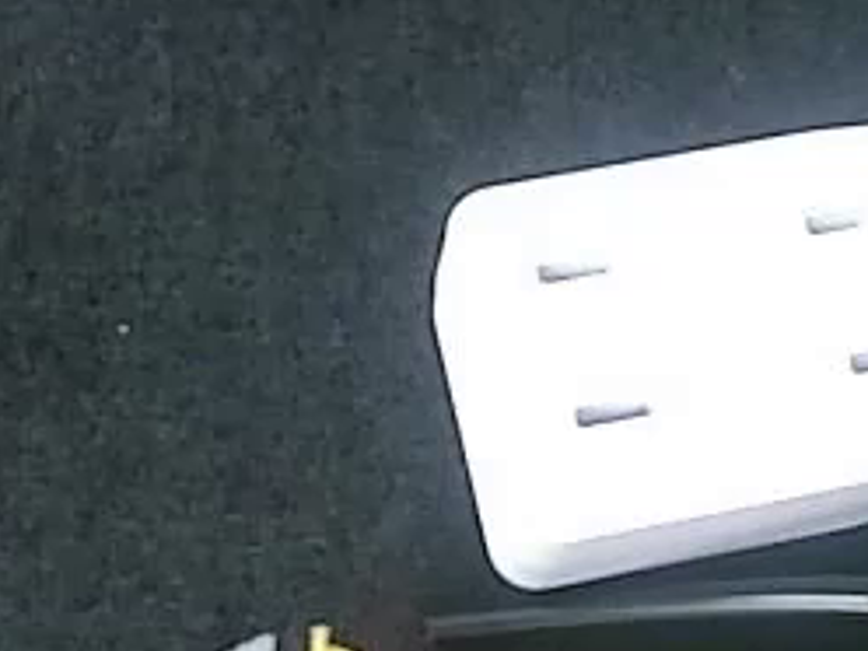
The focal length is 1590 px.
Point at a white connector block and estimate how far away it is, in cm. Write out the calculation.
Pixel: (778, 337)
Edge pixels: (752, 146), (829, 530)
Size in the image = sqrt((829 - 752)^2 + (530 - 146)^2) = 392 px
True size ≈ 3.2 cm
Distance = focal length * true size / size in the image = 1590 * 3.2 / 392 = 13.0 cm
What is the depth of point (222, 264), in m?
0.150
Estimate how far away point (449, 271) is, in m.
0.129
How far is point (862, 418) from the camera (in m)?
0.123
